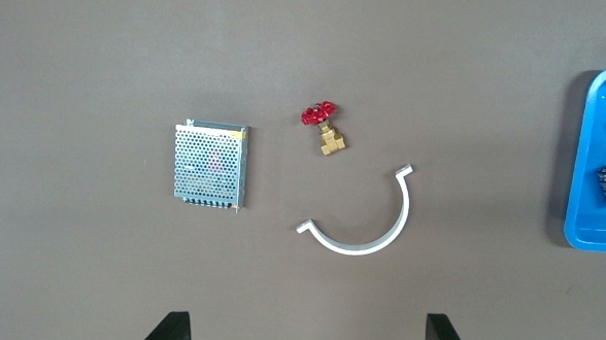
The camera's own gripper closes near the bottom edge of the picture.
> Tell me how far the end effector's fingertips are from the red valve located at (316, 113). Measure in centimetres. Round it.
About 43 centimetres straight-line.
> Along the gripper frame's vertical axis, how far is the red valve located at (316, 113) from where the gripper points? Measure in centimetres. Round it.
The gripper should go 13 centimetres up.
